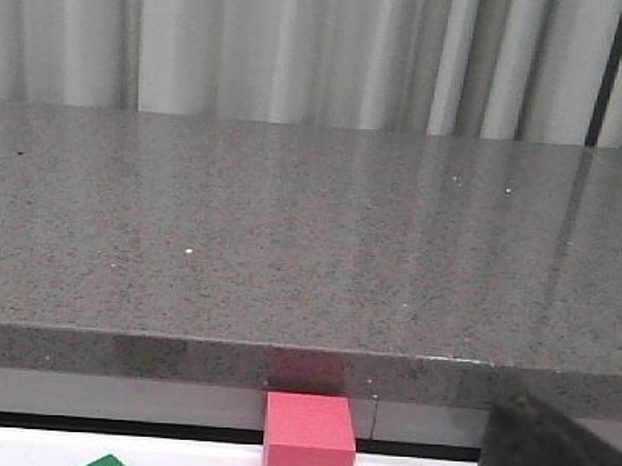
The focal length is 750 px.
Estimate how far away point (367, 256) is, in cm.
70.9
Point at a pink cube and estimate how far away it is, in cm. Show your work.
Location: (308, 465)
Endpoints: (263, 450), (354, 457)
Span in the image = sqrt((354 - 263)^2 + (457 - 450)^2) = 91 px
True span: about 6.1 cm
Depth = focal length * true span / span in the image = 750 * 6.1 / 91 = 50.3 cm
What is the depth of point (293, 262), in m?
0.688
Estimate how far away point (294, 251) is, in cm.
70.9
